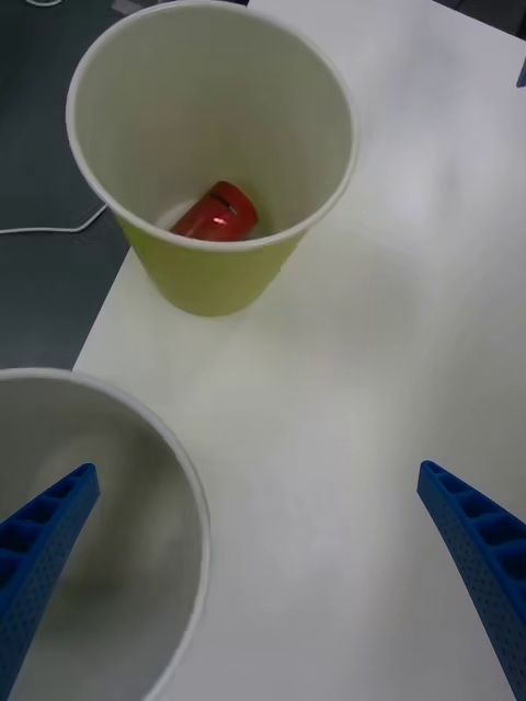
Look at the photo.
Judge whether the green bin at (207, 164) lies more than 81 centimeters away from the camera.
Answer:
no
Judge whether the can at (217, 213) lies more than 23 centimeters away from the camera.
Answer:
yes
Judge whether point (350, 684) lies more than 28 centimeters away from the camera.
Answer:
yes
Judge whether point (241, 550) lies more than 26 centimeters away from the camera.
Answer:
yes
